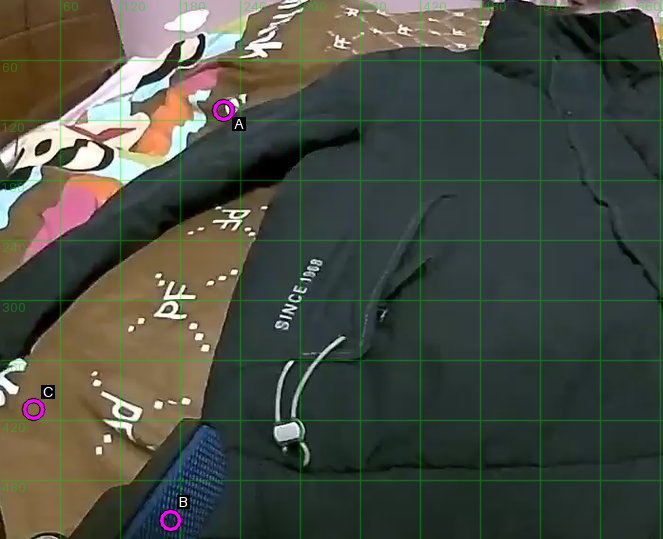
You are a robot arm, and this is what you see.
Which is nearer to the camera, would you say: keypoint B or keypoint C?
Keypoint B.
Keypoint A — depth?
0.834 meters.
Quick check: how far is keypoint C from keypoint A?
0.599 meters.
